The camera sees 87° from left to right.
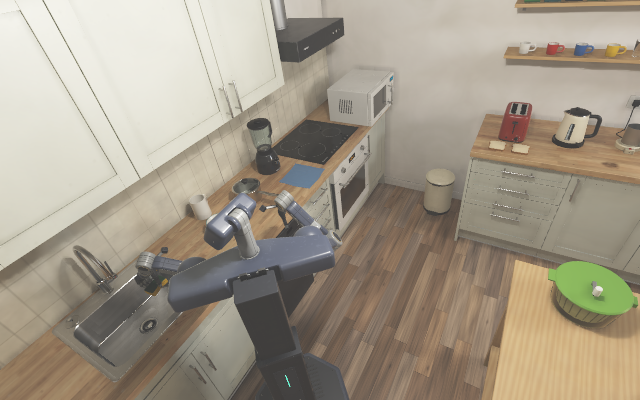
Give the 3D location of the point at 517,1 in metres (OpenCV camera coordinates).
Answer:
(1.232, -1.238, 2.102)

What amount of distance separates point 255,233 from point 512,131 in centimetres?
183.4

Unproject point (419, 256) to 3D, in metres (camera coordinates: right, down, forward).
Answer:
(0.830, 0.471, 2.810)

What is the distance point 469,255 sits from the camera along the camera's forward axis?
2.76 metres

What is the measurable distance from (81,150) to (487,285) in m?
2.62

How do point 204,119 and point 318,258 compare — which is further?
point 204,119

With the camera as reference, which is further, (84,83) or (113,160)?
(113,160)

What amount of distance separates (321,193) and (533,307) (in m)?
1.41

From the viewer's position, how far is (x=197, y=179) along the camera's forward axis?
212.2cm

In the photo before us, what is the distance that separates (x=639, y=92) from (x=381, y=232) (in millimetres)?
2008

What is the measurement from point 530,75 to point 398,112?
1041 mm

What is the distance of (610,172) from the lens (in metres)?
1.98

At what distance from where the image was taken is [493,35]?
237.5cm

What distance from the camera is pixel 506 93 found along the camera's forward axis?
255.2 cm

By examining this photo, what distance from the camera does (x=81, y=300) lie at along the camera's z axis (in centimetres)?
166.4

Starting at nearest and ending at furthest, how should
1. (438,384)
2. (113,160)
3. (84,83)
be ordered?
(84,83) < (113,160) < (438,384)

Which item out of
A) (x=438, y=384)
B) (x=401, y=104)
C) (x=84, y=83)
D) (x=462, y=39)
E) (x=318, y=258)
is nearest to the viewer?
(x=318, y=258)

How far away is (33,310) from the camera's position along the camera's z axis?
1.49m

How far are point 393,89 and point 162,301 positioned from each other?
7.773 feet

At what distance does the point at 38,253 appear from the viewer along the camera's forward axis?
1.45 meters

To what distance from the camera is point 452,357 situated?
214.5cm

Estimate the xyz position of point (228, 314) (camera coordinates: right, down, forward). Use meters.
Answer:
(-0.482, 0.603, 1.775)

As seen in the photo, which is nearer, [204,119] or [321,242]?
[321,242]
